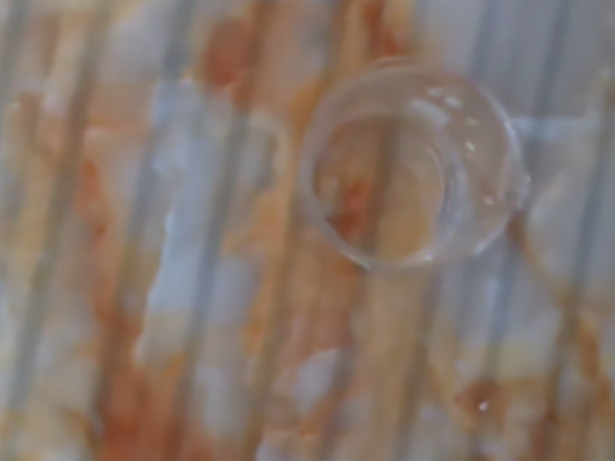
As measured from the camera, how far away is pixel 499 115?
51.7 cm

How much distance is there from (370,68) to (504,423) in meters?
0.21

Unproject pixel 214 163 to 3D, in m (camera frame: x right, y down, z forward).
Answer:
(-0.048, -0.035, 0.510)

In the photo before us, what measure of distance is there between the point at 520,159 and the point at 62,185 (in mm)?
242

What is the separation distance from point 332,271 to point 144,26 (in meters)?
0.16

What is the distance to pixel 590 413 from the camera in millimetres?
514

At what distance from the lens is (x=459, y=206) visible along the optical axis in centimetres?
51.5

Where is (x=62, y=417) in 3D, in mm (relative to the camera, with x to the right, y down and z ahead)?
(-124, 96, 502)

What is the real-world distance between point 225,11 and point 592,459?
314mm

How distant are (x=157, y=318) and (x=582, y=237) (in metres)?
0.23

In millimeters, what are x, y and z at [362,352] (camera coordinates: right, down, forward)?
(29, 65, 510)

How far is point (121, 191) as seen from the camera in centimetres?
50.8

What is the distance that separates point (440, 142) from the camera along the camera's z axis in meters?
0.52

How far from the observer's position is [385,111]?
0.52 m

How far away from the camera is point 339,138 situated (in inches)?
20.23

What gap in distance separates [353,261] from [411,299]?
0.04 meters

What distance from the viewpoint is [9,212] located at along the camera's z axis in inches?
19.89

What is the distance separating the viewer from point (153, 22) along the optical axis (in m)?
0.51
